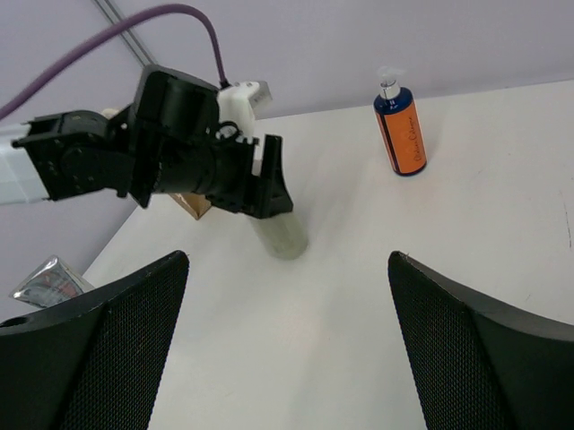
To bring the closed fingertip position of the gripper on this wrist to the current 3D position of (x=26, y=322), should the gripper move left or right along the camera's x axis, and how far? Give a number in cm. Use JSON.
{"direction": "left", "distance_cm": 5.6}

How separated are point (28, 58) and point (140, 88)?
2.009 feet

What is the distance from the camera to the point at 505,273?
40.5 centimetres

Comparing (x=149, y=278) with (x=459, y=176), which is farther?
(x=459, y=176)

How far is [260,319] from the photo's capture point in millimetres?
508

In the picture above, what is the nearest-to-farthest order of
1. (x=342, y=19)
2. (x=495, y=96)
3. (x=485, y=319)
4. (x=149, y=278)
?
(x=485, y=319) < (x=149, y=278) < (x=495, y=96) < (x=342, y=19)

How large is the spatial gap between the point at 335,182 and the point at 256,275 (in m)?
0.218

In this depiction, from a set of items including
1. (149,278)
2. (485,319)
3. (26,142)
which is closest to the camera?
(485,319)

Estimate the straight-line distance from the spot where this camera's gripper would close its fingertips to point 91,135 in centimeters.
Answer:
23.2

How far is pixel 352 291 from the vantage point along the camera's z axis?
1.553ft

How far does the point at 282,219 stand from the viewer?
1.615 ft

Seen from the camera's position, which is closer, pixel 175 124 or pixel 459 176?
pixel 175 124

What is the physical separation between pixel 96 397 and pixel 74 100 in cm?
88.4

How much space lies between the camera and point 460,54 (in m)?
0.630

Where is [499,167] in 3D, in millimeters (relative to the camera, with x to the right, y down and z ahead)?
(304, -73, 508)

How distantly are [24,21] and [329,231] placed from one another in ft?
2.432

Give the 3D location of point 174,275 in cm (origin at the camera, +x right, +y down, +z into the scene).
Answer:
(-4.5, 2.2, 13.5)

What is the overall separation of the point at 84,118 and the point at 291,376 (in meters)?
0.359

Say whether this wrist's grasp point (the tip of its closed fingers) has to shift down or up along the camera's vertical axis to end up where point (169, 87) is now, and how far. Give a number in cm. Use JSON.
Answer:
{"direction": "up", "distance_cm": 12.8}

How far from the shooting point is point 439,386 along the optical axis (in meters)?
0.097

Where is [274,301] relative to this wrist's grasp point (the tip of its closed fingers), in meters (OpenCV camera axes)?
(-0.023, 0.106, 0.368)

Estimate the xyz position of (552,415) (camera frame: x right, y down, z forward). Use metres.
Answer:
(0.044, 0.033, 0.059)

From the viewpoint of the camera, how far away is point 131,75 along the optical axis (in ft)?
2.930

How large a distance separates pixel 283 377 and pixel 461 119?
1.677 feet

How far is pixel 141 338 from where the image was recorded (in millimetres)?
107

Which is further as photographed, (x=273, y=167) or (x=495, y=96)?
(x=495, y=96)

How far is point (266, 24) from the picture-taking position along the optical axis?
0.725 meters
